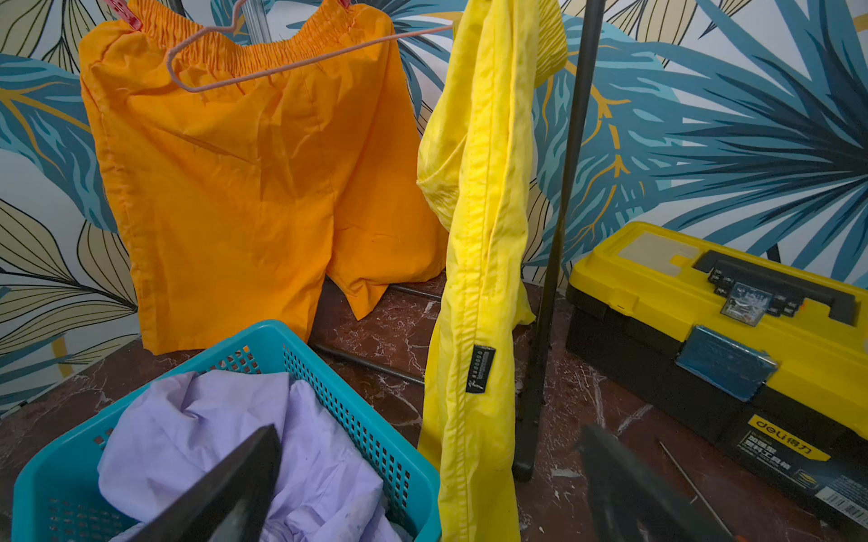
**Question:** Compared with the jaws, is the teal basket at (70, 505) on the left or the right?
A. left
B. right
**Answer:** A. left

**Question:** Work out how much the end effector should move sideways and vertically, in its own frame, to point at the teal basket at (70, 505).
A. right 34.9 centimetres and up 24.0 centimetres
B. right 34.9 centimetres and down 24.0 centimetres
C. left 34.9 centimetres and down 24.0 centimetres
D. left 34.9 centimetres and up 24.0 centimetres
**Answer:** C. left 34.9 centimetres and down 24.0 centimetres

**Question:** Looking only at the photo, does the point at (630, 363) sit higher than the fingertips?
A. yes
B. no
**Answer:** A. yes

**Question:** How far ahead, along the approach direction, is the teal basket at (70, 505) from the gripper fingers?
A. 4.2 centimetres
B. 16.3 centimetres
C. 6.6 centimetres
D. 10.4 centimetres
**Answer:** D. 10.4 centimetres

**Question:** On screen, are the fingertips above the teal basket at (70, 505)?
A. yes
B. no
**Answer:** A. yes

